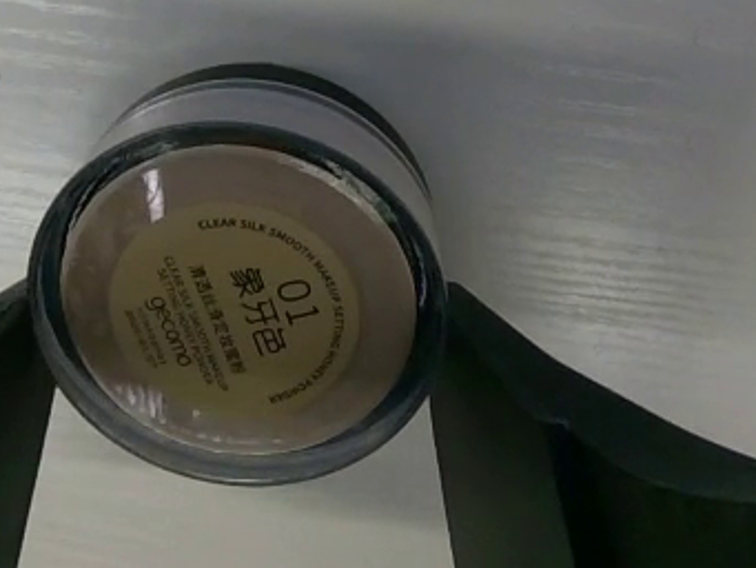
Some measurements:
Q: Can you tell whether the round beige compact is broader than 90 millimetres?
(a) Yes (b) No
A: (b) No
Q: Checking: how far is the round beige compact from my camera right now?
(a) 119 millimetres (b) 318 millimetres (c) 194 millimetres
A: (a) 119 millimetres
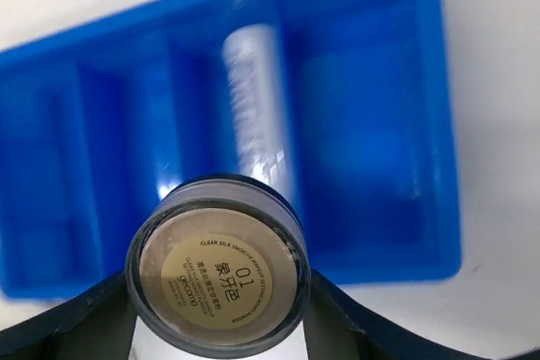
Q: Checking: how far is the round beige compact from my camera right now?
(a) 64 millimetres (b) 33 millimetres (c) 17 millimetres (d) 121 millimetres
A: (d) 121 millimetres
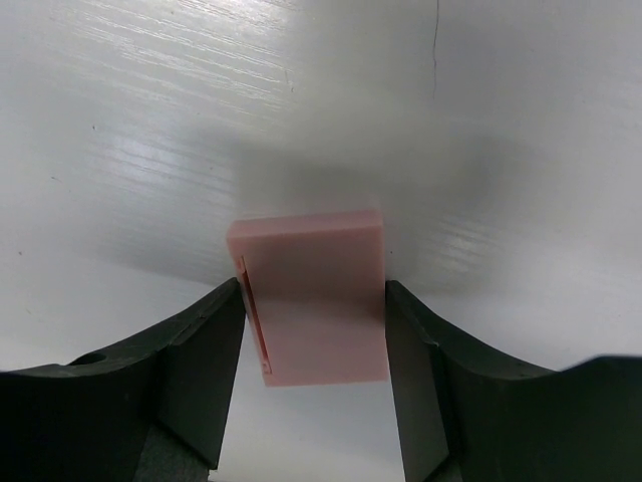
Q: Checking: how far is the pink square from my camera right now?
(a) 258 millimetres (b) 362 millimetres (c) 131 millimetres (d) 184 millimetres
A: (c) 131 millimetres
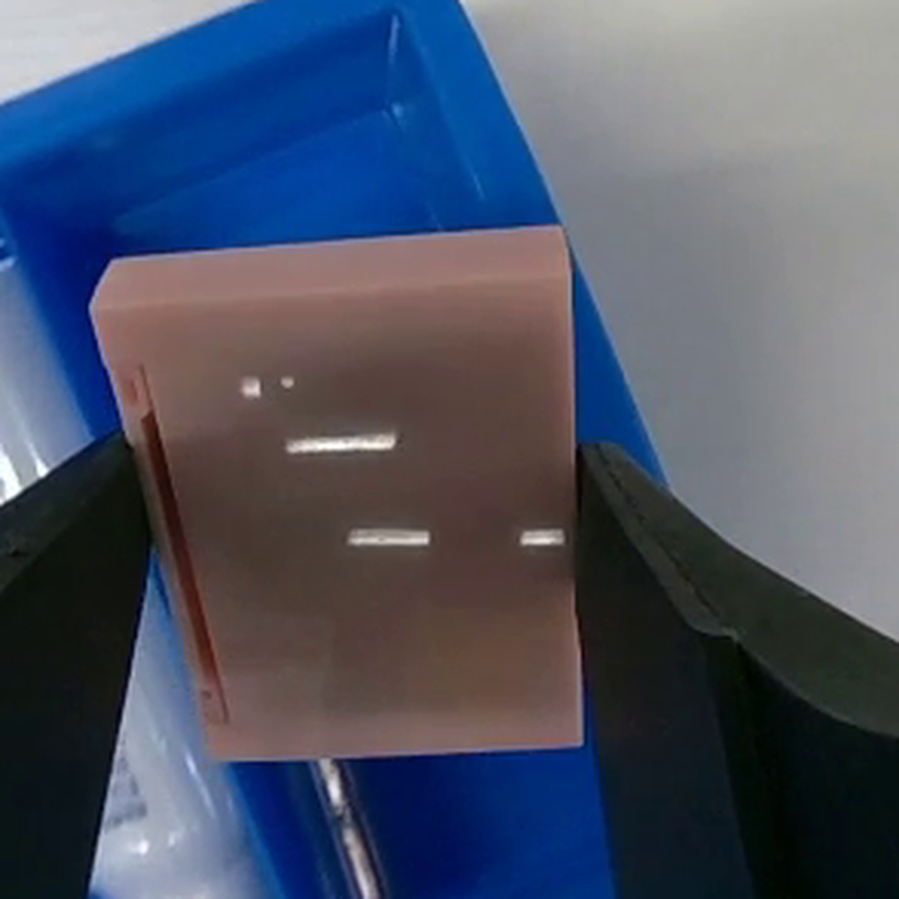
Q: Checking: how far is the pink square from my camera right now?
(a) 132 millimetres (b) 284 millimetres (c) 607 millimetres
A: (a) 132 millimetres
